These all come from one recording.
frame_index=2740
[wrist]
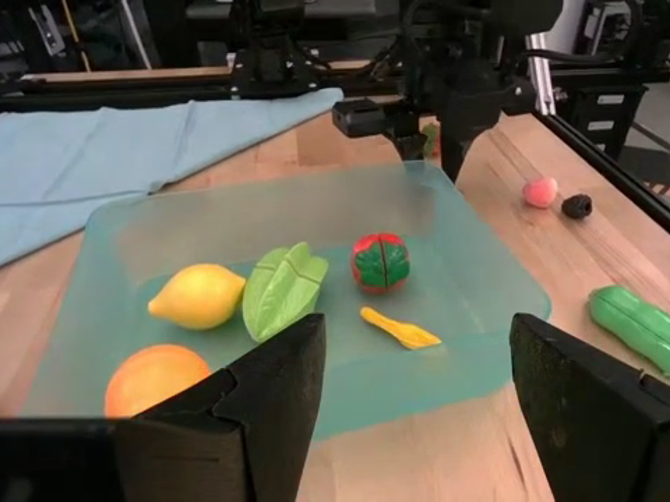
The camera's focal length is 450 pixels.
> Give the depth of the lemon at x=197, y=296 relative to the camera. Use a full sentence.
The lemon at x=197, y=296 has a depth from the camera of 29.8 cm.
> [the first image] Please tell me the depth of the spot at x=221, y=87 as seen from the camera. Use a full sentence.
The picture puts the spot at x=221, y=87 at a depth of 66.6 cm.
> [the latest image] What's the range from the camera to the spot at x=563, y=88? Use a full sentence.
The spot at x=563, y=88 is at a depth of 69.0 cm.
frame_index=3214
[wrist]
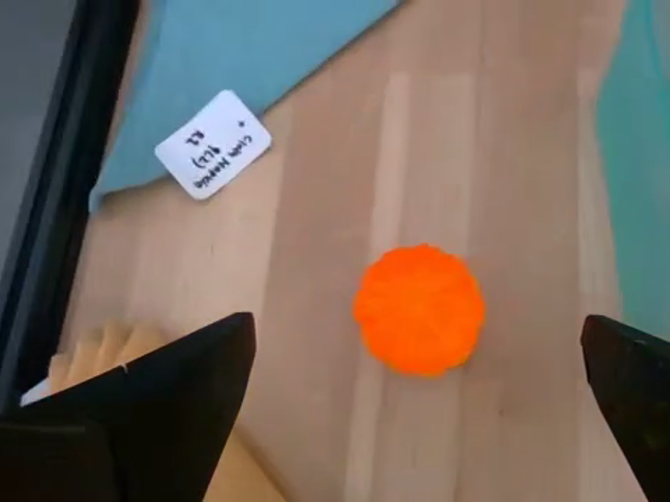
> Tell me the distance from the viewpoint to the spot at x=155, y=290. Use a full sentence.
The picture puts the spot at x=155, y=290 at a depth of 22.0 cm.
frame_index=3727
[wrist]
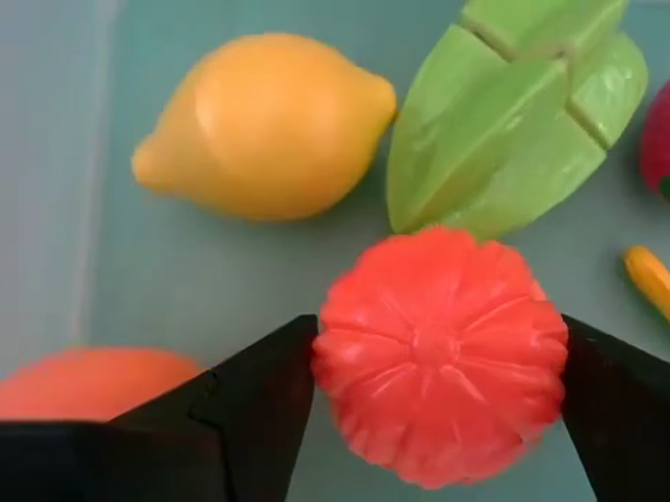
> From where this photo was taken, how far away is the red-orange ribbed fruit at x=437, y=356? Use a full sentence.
The distance between the camera and the red-orange ribbed fruit at x=437, y=356 comes out to 7.9 cm.
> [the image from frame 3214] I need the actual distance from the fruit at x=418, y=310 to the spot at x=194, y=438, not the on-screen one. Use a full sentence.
From the fruit at x=418, y=310 to the spot at x=194, y=438 it is 9.7 cm.
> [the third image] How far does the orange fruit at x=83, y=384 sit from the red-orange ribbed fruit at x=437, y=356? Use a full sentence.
Measured in 3D, the distance from the red-orange ribbed fruit at x=437, y=356 to the orange fruit at x=83, y=384 is 6.1 cm.
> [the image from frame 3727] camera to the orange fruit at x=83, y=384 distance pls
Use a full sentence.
From where the picture was taken, the orange fruit at x=83, y=384 is about 8.1 cm away.
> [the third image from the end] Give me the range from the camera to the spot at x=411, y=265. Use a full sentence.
The estimated depth of the spot at x=411, y=265 from the camera is 36.1 cm.
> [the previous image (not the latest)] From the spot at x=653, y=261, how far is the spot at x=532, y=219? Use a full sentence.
The distance separating the spot at x=653, y=261 and the spot at x=532, y=219 is roughly 5.5 cm.
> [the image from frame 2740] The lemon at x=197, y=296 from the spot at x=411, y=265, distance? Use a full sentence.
The segment joining the lemon at x=197, y=296 and the spot at x=411, y=265 has a length of 16.3 cm.
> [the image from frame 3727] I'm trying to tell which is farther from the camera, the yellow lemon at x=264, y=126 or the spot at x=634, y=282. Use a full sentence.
Of the yellow lemon at x=264, y=126 and the spot at x=634, y=282, the one sitting further away is the spot at x=634, y=282.
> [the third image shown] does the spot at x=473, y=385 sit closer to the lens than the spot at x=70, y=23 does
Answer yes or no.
Yes.
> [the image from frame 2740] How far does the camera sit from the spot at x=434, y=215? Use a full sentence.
The spot at x=434, y=215 appears at a camera distance of 37.1 cm.
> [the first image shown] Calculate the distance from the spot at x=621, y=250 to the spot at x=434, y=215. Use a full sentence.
The segment joining the spot at x=621, y=250 and the spot at x=434, y=215 has a length of 16.6 cm.
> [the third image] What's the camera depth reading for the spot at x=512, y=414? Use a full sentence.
By my estimate, the spot at x=512, y=414 is 7.7 cm from the camera.
